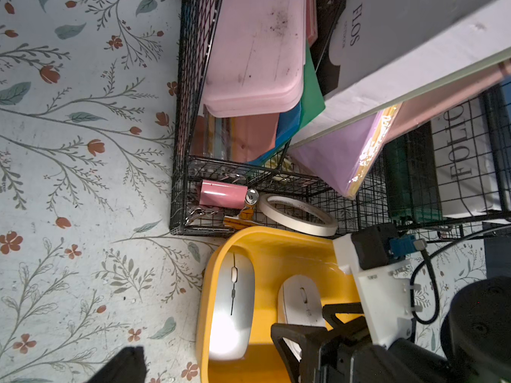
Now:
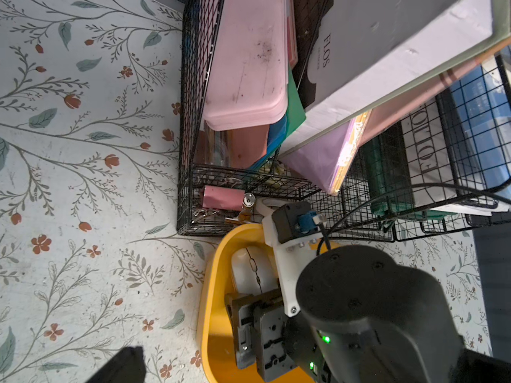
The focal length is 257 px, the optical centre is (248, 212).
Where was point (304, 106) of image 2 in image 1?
[323, 93]
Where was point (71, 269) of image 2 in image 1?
[46, 272]
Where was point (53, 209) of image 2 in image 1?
[26, 201]
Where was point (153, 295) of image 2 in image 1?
[141, 301]
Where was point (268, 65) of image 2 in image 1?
[283, 41]
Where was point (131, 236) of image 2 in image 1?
[117, 234]
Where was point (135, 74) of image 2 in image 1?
[125, 46]
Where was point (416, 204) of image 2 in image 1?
[445, 213]
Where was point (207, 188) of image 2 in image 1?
[205, 182]
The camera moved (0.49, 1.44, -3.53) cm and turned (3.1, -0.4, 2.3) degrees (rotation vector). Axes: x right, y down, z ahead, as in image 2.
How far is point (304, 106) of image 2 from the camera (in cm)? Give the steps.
In image 1: (323, 93)
Lens distortion: small, but non-square pixels can throw off triangulation
Estimated depth ≈ 24.5 cm
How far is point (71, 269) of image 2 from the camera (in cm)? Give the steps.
In image 1: (46, 272)
Lens distortion: small
Corrected for the turn = (46, 272) rotated by (-3.1, 0.4, -2.3) degrees = (49, 295)
Parallax in y = 295 - 269 = 26 px
Pixels from centre = 295 - 212 = 83 px
Depth = (focal length * move down - pixels from centre * move ahead) / parallax = (257 * 1.44 - 83 * (-3.53)) / 26 = (370.08 - (-292.99)) / 26 = 663.07 / 26 = 25.5 cm
